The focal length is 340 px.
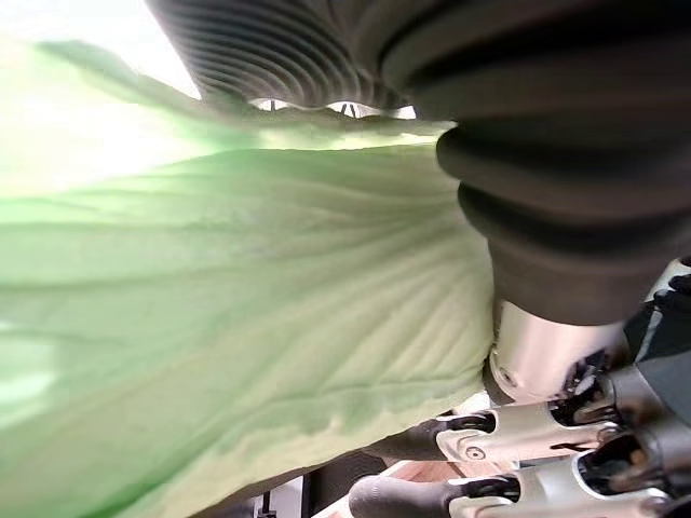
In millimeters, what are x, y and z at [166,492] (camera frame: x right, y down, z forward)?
(-41, 47, 76)

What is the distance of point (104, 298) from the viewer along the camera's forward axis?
0.074 m

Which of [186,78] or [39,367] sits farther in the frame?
[186,78]

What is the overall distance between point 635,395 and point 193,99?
148 mm

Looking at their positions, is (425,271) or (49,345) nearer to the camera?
(49,345)

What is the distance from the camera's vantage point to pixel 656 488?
0.094 metres

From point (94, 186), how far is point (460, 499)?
0.143 metres

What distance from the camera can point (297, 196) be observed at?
9.7 cm

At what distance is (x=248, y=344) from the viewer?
86 mm

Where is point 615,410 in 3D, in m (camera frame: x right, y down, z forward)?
(0.064, 0.032, 0.083)

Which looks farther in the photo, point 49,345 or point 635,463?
point 635,463

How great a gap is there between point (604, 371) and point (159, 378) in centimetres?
10.8

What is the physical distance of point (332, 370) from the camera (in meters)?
0.093

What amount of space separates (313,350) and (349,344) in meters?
0.010

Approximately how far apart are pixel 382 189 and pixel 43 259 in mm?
85

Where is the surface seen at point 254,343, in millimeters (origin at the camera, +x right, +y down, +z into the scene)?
(-25, 16, 86)

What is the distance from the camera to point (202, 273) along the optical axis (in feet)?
0.268

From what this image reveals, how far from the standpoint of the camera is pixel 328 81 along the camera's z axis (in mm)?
93

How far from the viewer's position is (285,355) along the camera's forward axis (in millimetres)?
89

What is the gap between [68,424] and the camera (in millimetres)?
68

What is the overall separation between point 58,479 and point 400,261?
0.092 m
